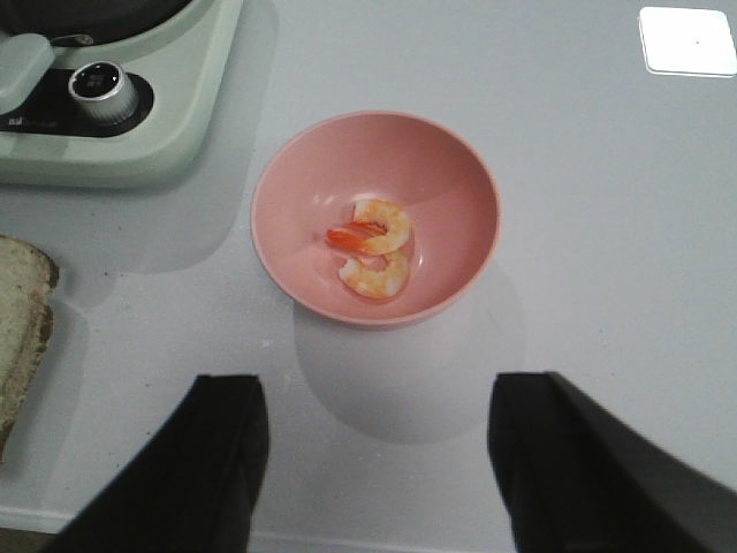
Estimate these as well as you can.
From where the picture was taken, the pink bowl @ (449, 196) is about 340 millimetres away.
Of the two, the surface at (285, 434) and the surface at (693, 61), the farther is the surface at (693, 61).
In camera coordinates, the surface at (491, 29) has a depth of 446 millimetres.
